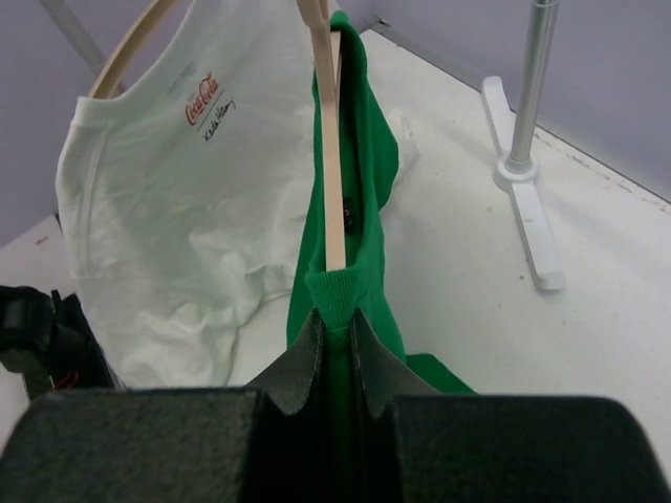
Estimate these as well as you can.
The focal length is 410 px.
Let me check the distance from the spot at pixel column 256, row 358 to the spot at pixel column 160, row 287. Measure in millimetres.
151mm
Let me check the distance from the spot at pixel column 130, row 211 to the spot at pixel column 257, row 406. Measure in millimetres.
442mm
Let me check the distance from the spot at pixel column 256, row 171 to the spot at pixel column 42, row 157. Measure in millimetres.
395mm
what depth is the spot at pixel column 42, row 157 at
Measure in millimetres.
669mm
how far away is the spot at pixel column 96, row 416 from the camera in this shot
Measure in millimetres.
33mm
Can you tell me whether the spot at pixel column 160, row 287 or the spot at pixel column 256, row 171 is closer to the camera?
the spot at pixel column 160, row 287
